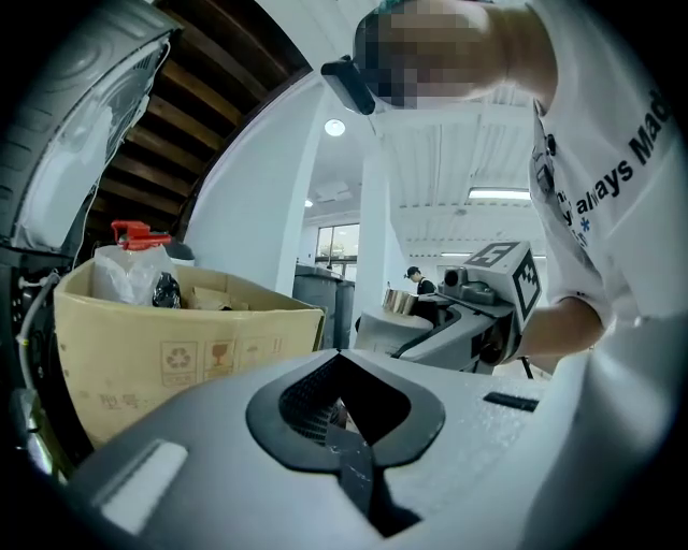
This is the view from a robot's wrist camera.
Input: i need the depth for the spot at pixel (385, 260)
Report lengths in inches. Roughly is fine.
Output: 53 inches
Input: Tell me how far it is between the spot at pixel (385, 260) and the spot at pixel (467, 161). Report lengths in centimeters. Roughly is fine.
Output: 187 centimeters
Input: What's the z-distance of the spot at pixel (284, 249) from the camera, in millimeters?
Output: 632 millimeters
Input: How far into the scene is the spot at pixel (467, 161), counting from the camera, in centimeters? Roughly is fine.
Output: 156 centimeters
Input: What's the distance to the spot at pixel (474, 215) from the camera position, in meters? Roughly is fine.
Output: 2.48 meters
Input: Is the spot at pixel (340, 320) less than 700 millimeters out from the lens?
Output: No
